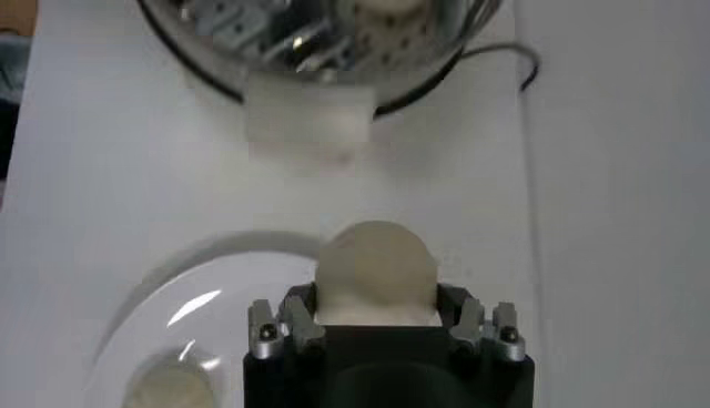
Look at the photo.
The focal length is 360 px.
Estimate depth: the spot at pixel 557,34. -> 54.0 cm.
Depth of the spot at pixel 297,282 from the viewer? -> 40.5 cm.
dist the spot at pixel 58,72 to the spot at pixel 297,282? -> 35.8 cm.
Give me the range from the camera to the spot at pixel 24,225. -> 37.3 cm.
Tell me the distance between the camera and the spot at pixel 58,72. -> 40.5 cm.
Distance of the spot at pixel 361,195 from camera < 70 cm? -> Yes.
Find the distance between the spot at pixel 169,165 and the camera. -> 41.2 cm.
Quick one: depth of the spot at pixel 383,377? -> 13.1 cm.
